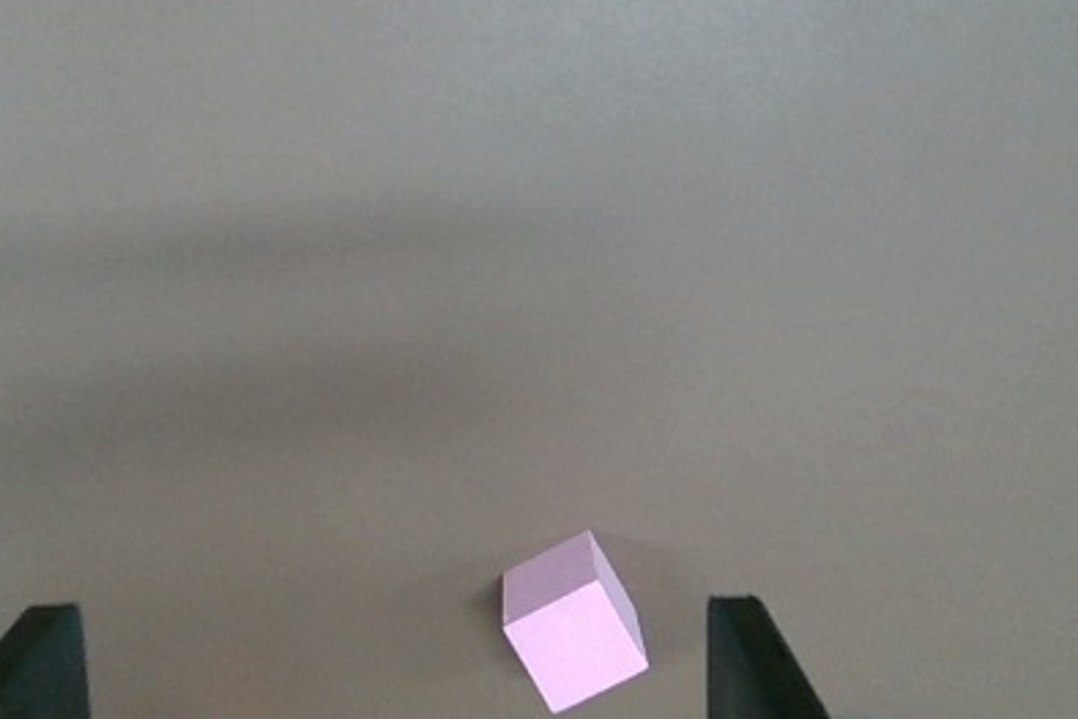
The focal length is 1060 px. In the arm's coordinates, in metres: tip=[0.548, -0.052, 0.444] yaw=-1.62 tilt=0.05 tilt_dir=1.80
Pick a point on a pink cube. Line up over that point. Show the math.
Pink cube: at (573, 624)
Going straight down, the gripper lands at: (482, 231)
Error right in the picture ≈ 0.049 m
Error up in the picture ≈ -0.210 m
Picture right, in the arm's axes = (cos(yaw), sin(yaw)) = (cos(-1.62), sin(-1.62)) = (-0.049, -0.999)
Picture up, in the arm's axes = (-sin(yaw), cos(yaw)) = (0.999, -0.049)
Move = error right · picture right + error up · picture up = 0.049 · (-0.049, -0.999) + (-0.210) · (0.999, -0.049) = (-0.212, -0.039) m
Goal = tip + move = (0.548, -0.052) + (-0.212, -0.039) = (0.336, -0.091) m
Length of the move = √((-0.212)² + (-0.039)²) = 0.216 m
Lined up before moving (within 0.02 m)? 0.216 ≥ 0.02, so no
